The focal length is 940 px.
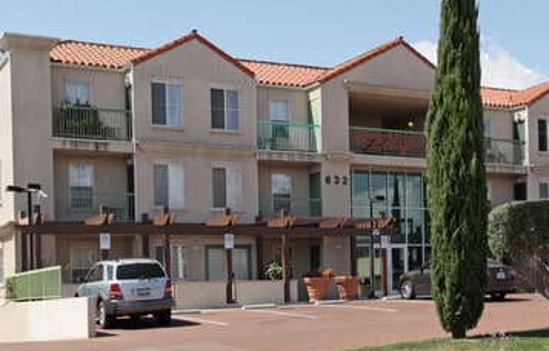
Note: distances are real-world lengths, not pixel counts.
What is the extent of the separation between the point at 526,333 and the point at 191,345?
261 inches

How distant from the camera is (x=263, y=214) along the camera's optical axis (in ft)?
120

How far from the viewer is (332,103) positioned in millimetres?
37879

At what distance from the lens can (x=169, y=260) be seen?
32.8m

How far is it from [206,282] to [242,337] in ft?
35.8

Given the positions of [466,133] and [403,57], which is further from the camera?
[403,57]

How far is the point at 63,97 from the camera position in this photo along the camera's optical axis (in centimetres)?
3380

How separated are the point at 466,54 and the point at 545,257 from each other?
423cm

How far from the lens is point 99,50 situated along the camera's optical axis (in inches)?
1442

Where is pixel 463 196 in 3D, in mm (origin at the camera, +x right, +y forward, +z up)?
(3605, 17869, -396)

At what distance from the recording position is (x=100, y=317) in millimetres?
24135

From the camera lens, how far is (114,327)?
24392mm

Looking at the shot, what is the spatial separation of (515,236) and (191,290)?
14.9 m

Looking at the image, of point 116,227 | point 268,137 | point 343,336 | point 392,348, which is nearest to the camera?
point 392,348

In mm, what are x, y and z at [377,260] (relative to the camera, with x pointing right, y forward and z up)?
(4206, 38365, -3482)

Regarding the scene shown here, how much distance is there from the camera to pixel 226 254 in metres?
32.0

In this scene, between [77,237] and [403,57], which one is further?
[403,57]

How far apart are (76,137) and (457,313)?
19245 millimetres

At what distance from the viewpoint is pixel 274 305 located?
3149 centimetres

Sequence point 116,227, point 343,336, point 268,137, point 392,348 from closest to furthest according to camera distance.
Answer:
point 392,348, point 343,336, point 116,227, point 268,137

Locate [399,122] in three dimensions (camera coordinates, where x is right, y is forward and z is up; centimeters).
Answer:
(574, 4328, 244)

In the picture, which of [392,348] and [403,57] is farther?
[403,57]

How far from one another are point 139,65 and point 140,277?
476 inches
